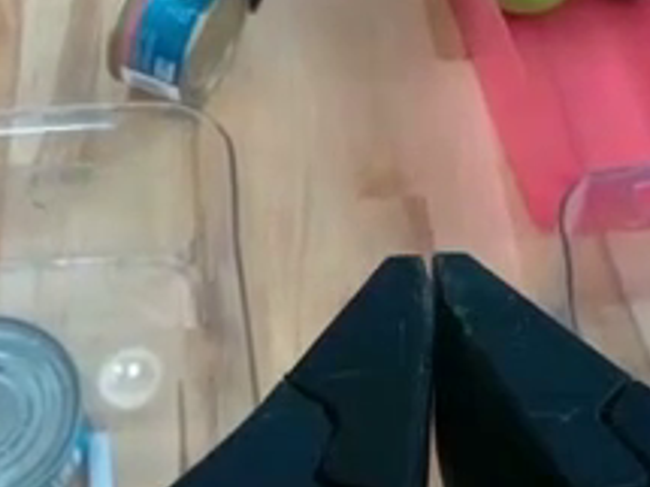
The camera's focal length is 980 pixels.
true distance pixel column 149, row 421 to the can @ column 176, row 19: 193 millimetres.
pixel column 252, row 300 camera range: 493 millimetres.
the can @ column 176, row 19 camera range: 486 millimetres.
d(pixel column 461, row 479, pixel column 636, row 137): 509 millimetres.
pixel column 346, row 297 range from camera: 499 millimetres.
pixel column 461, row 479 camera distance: 93 millimetres.
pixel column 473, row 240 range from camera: 522 millimetres.
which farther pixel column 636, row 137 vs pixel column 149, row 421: Pixel column 636, row 137.
